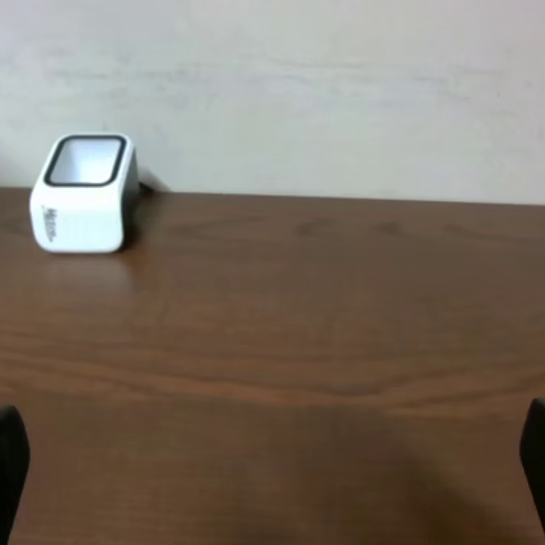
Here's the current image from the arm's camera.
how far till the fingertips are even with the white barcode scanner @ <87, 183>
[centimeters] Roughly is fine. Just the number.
38
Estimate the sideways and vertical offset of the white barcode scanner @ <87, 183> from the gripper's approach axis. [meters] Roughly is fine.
left 0.17 / down 0.05
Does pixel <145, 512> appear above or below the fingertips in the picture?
below
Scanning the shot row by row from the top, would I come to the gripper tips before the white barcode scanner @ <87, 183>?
no
